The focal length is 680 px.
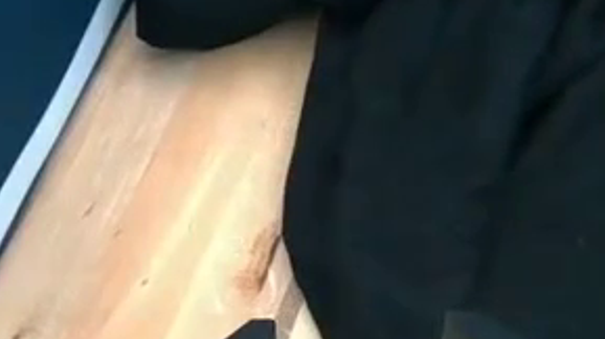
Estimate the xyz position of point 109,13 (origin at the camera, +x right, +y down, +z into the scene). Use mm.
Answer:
(-98, -79, 354)

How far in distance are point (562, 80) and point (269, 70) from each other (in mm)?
131

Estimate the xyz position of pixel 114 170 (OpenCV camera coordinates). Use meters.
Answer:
(-0.083, 0.001, 0.301)

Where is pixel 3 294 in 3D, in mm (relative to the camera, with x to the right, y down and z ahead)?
(-121, 51, 270)

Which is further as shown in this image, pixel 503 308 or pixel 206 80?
pixel 206 80

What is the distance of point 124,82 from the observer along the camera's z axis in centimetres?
33.7

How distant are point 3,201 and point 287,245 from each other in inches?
4.78

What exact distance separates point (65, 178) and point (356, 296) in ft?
0.50

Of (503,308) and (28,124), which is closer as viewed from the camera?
(503,308)

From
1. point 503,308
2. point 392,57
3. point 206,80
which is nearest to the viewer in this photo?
point 503,308

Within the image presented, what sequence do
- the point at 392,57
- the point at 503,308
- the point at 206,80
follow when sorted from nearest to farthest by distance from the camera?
the point at 503,308
the point at 392,57
the point at 206,80

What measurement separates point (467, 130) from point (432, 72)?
29 millimetres

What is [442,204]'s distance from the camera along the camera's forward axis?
23.1cm

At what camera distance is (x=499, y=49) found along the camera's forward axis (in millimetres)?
245

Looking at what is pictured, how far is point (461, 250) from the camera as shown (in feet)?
0.74

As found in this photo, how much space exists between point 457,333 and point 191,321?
16.6 cm

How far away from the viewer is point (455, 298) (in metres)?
0.22

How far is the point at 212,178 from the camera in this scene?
0.29 m

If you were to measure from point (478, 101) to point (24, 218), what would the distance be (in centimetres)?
19.5

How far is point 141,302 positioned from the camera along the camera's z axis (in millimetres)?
256

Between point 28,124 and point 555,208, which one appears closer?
point 555,208

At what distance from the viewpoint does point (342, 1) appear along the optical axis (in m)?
0.29

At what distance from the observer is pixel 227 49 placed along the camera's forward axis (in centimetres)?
33.7
